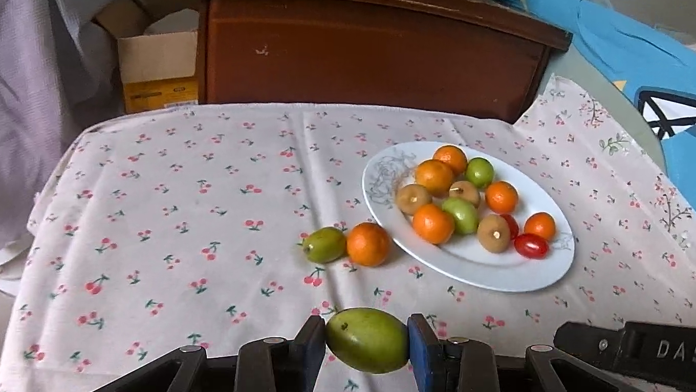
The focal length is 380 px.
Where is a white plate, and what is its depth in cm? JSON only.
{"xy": [476, 274], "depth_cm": 27.2}
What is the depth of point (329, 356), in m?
0.214
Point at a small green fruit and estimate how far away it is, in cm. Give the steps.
Position in the image: (324, 244)
Opposite edges: (305, 255), (345, 236)
Apparent span = sqrt((345 - 305)^2 + (255 - 236)^2) = 44 px
Actual span: about 3.1 cm
Distance = focal length * actual span / apparent span = 380 * 3.1 / 44 = 26.8 cm
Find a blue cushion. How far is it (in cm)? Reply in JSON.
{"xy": [676, 97], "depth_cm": 29.4}
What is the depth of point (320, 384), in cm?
20.1
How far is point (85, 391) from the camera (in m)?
0.156
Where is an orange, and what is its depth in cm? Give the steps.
Position in the image: (367, 244)
Opposite edges: (346, 244), (391, 244)
Apparent span = 391 - 346 = 45 px
Actual span: about 3.2 cm
Distance = focal length * actual span / apparent span = 380 * 3.2 / 45 = 27.0 cm
